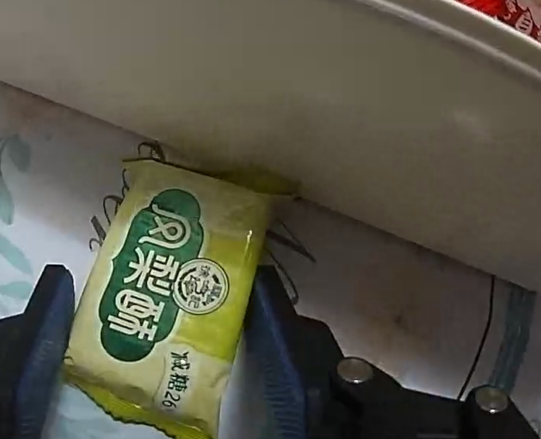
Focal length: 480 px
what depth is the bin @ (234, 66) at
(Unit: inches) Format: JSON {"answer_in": 3.6}
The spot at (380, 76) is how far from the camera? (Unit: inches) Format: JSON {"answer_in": 3.1}
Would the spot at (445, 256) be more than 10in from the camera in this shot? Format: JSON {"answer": false}
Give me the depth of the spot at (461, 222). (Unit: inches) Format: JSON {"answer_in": 4.5}
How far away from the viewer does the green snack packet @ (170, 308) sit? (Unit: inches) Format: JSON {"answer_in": 4.4}
